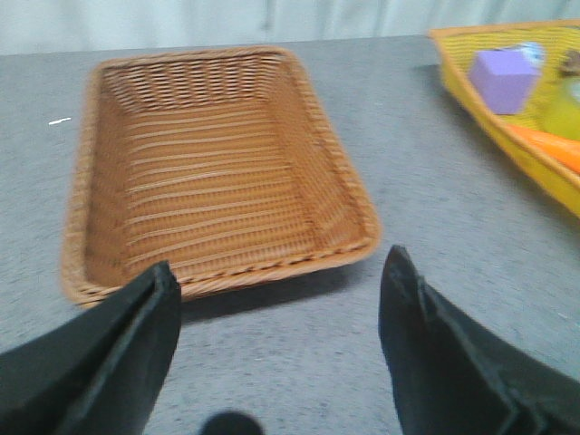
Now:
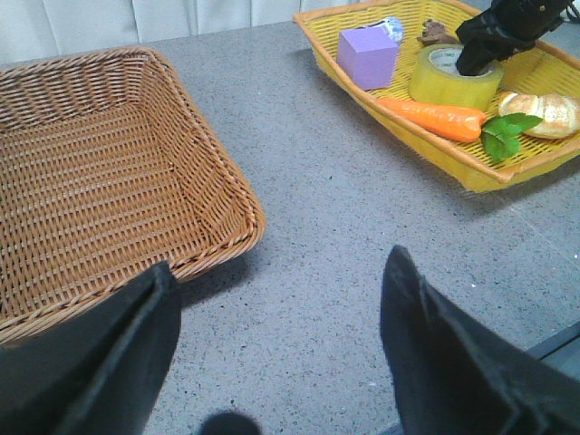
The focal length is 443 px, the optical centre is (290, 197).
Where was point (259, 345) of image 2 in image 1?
[355, 355]
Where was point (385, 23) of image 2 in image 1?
[526, 48]
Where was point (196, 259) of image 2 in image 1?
[309, 259]
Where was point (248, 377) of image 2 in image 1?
[341, 384]
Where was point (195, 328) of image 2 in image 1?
[293, 325]
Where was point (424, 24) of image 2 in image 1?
[567, 53]
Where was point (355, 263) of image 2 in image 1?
[462, 293]
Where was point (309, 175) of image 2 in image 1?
[421, 193]
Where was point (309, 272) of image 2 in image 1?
hidden
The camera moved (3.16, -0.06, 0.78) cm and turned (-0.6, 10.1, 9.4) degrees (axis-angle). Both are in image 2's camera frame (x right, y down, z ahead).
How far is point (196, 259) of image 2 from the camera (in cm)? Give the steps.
In image 1: (309, 259)
Lens distortion: small
Without the rotation = (309, 259) rotated by (0.6, -10.1, -9.4) degrees = (241, 257)
Disparity in x = 241 − 196 = 45 px
Pixels from centre = 241 − 290 = -49 px
Depth = (focal length × move right − pixels from centre × move ahead) ÷ disparity = (443 × 3.16 − (-49) × 0.78) ÷ 45 = (1399.88 − (-38.22)) ÷ 45 = 1438.1 ÷ 45 = 32.0 cm
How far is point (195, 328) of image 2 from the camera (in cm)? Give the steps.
In image 1: (293, 325)
Lens distortion: small
Without the rotation = (293, 325) rotated by (0.6, -10.1, -9.4) degrees = (235, 325)
Disparity in x = 235 − 195 = 40 px
Pixels from centre = 235 − 290 = -55 px
Depth = (focal length × move right − pixels from centre × move ahead) ÷ disparity = (443 × 3.16 − (-55) × 0.78) ÷ 40 = (1399.88 − (-42.9)) ÷ 40 = 1442.78 ÷ 40 = 36.1 cm
